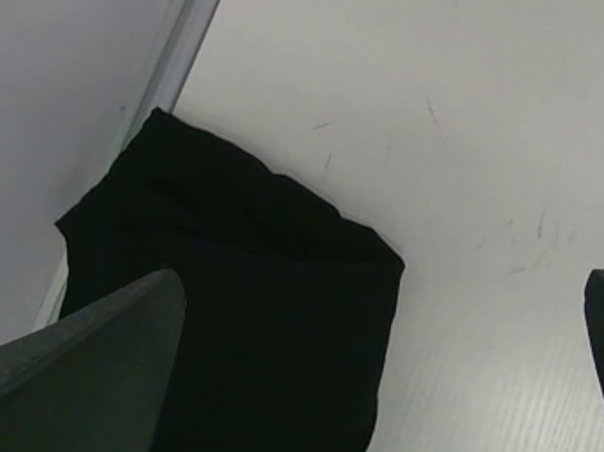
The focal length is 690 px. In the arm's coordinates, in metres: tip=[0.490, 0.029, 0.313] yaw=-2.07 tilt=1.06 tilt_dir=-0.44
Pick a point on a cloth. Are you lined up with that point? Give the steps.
Cloth: pixel (291, 287)
Going straight down, the gripper lands at: (440, 313)
Gap right in the picture ≈ -0.084 m
Gap up in the picture ≈ 0.014 m
Picture right, in the arm's axes = (cos(yaw), sin(yaw)) = (cos(-2.07), sin(-2.07)) = (-0.479, -0.878)
Picture up, in the arm's axes = (-sin(yaw), cos(yaw)) = (0.878, -0.479)
Move = gap right × picture right + gap up × picture up = -0.084 × (-0.479, -0.878) + 0.014 × (0.878, -0.479) = (0.053, 0.067) m
Target = tip + move = (0.490, 0.029) + (0.053, 0.067) = (0.543, 0.096) m
Length of the move = √(0.053² + 0.067²) = 0.085 m
Lined up (within 0.02 m)? 0.085 ≥ 0.02, so no
